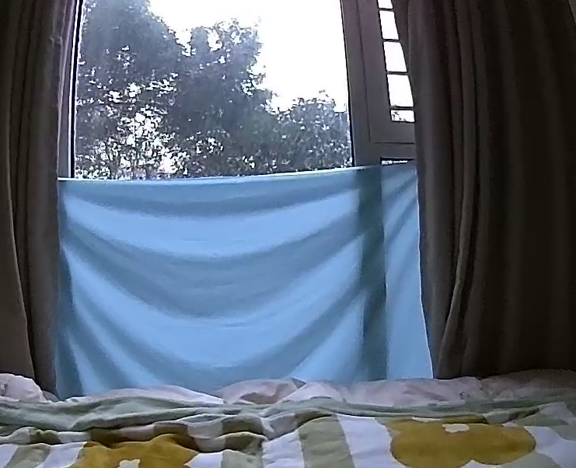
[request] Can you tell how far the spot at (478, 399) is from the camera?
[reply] About 0.93 metres.
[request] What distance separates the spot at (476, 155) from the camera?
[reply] About 1.15 metres.
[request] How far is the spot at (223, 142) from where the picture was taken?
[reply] About 1.37 metres.
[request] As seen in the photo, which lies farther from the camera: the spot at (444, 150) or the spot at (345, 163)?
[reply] The spot at (345, 163).
